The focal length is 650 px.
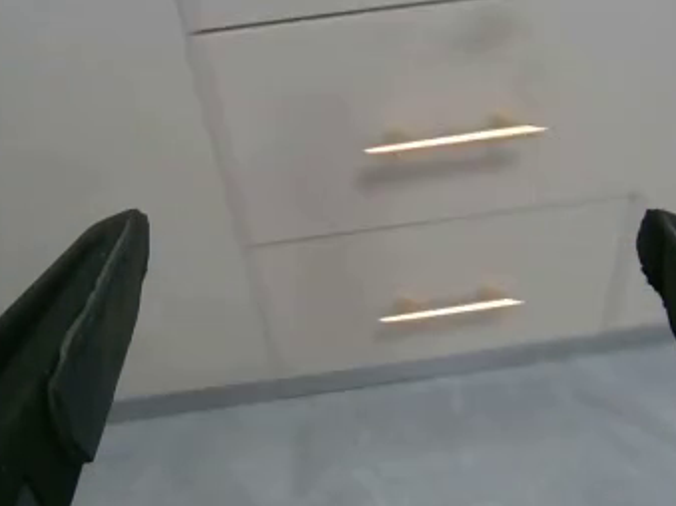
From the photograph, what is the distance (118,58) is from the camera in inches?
19.72

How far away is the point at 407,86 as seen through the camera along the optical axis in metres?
0.543

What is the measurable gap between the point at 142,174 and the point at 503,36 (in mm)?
329

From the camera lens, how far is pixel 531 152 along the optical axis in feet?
1.984

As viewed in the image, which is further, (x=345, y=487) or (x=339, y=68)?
(x=345, y=487)

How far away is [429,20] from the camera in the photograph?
1.657 ft

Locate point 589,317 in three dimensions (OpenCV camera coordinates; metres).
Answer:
(0.309, 0.080, 0.795)

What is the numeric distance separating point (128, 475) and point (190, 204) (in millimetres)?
373

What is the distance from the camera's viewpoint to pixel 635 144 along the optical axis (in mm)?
614

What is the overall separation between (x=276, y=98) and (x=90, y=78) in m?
0.146

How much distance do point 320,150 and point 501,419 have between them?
405mm

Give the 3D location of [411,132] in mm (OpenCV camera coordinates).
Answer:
(65, -107, 575)

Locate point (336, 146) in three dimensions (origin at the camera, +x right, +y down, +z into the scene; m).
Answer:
(-0.002, -0.095, 0.577)

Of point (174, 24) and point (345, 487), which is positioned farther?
point (345, 487)

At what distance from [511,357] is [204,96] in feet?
1.679

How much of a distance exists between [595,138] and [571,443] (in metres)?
0.355

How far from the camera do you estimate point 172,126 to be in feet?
1.794

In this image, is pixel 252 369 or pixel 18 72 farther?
pixel 252 369

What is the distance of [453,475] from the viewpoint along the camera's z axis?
73.3 cm

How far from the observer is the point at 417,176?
60.9 cm

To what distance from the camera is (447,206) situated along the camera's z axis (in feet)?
2.092
